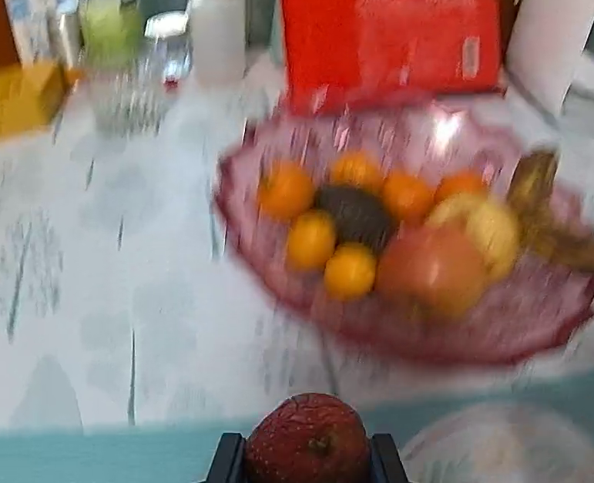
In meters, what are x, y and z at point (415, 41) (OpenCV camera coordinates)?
(0.126, -0.222, 0.474)

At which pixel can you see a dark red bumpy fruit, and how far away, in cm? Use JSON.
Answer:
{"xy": [307, 459], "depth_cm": 9.6}

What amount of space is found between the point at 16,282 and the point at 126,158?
165mm

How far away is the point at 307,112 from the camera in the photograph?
38.7 cm

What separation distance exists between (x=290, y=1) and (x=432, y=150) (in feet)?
0.654

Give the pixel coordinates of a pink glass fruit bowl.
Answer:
[417, 332]

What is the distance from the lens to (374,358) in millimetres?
300

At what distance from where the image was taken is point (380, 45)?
1.517 ft

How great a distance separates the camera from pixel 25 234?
365 millimetres

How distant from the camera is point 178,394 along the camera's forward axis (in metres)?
0.275

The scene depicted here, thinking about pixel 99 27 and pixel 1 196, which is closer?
pixel 1 196

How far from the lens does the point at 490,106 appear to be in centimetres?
55.6

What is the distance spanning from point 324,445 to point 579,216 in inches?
12.33

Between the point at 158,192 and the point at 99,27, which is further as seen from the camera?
the point at 99,27

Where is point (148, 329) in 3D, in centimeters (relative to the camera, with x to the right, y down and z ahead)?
(-10.1, 5.7, 30.7)

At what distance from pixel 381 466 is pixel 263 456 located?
0.027 metres

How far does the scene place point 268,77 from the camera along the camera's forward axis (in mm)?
559

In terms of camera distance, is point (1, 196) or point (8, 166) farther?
point (8, 166)

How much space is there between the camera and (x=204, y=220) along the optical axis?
38.0cm
